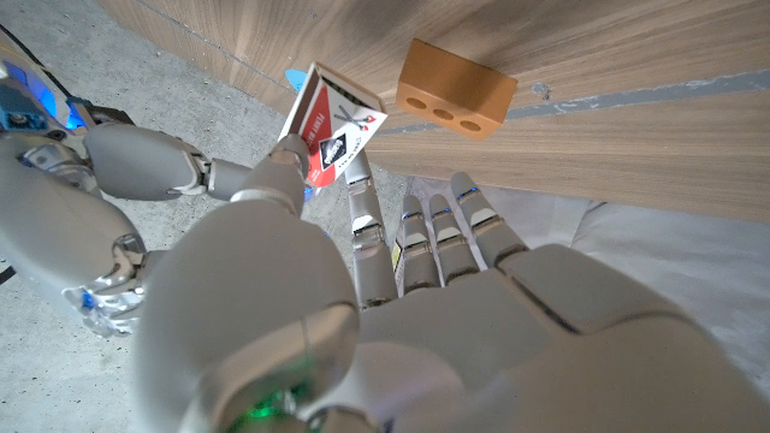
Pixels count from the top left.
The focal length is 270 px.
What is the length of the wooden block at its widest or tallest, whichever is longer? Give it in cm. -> Around 10.0 cm long.
